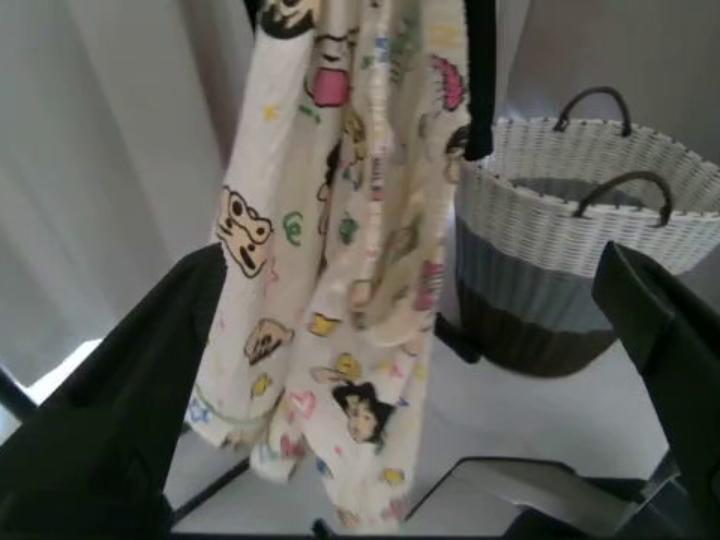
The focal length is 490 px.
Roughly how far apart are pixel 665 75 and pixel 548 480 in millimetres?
1248

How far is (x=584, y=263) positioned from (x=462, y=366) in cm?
38.2

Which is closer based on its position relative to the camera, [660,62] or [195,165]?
[195,165]

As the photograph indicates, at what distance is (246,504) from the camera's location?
2.814 feet

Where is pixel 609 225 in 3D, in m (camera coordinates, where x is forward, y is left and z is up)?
(0.741, -0.388, 0.069)

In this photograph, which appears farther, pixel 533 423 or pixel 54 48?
pixel 533 423

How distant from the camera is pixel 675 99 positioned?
134.3cm

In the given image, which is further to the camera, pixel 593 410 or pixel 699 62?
pixel 699 62

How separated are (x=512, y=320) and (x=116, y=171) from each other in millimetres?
819

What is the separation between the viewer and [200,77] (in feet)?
3.095

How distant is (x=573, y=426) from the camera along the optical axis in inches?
38.45

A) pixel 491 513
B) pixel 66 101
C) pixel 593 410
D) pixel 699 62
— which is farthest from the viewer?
pixel 699 62

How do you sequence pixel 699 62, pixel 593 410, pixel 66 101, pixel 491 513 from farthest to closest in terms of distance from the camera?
pixel 699 62
pixel 593 410
pixel 66 101
pixel 491 513

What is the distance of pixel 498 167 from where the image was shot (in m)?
0.996

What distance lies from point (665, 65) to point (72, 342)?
1671mm

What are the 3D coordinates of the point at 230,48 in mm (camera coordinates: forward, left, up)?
(950, 253, 433)

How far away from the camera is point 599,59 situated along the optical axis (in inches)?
56.95

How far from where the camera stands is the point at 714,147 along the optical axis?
4.326ft

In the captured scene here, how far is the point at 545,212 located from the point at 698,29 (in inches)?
37.60

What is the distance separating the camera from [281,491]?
0.870 metres

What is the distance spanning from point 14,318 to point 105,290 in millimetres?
167

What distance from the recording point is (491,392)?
1027 millimetres

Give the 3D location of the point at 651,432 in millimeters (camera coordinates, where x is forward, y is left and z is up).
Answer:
(962, -594, -332)
